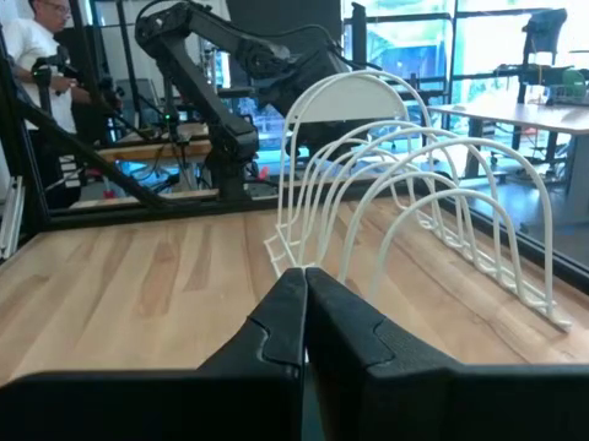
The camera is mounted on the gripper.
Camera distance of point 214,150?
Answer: 73 centimetres
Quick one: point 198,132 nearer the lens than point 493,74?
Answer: yes
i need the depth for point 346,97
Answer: 53 centimetres
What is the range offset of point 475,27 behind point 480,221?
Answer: 330 centimetres
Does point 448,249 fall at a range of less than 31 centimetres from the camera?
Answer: no
